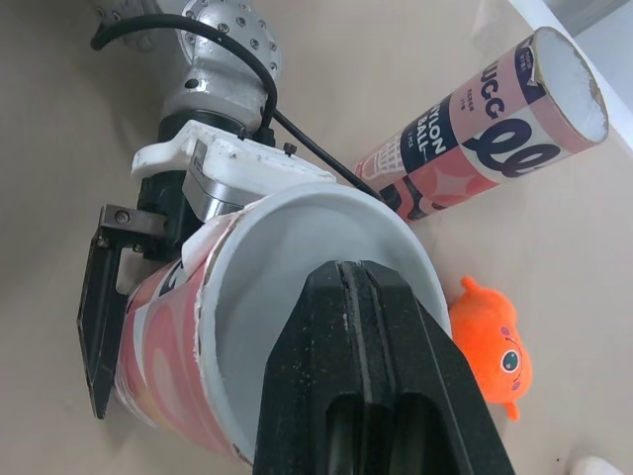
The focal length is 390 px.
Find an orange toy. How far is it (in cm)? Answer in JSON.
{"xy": [487, 336], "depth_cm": 28.3}
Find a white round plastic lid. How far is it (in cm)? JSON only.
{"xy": [304, 227], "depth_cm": 10.4}
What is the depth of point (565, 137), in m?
0.199
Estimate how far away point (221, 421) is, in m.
0.075
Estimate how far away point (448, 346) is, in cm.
6.7
